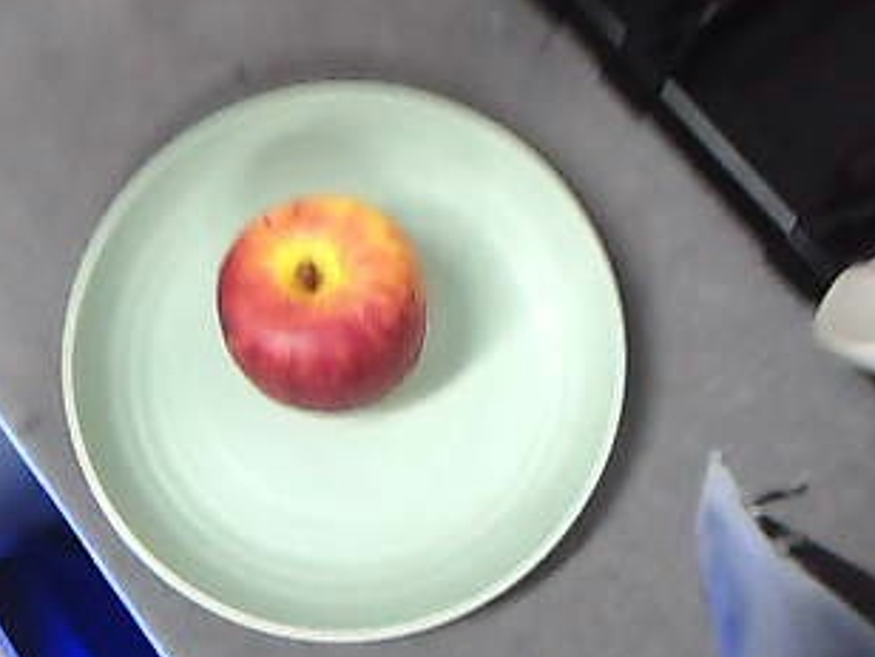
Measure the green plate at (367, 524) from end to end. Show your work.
True size: about 19.9 cm
Edge pixels: (63, 361), (623, 361)
Size in pixels = 623 - 63 = 560 px
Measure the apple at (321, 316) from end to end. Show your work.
True size: about 7.0 cm
Edge pixels: (321, 197), (321, 408)
Size in pixels = 408 - 197 = 211 px
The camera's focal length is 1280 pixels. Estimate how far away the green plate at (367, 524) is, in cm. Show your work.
Depth = focal length * true size / size in pixels = 1280 * 19.9 / 560 = 45.5 cm
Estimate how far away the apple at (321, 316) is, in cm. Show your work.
Depth = focal length * true size / size in pixels = 1280 * 7.0 / 211 = 42.5 cm
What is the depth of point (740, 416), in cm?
46.5
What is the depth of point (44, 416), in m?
0.48
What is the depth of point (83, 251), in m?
0.50
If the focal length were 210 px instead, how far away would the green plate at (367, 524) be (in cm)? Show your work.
Depth = focal length * true size / size in pixels = 210 * 19.9 / 560 = 7.5 cm
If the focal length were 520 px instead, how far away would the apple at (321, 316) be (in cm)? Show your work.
Depth = focal length * true size / size in pixels = 520 * 7.0 / 211 = 17.3 cm
